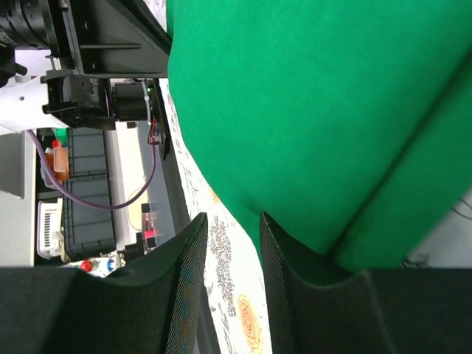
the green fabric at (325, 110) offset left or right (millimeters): 30 right
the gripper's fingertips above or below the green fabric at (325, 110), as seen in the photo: below
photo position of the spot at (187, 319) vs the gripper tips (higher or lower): lower
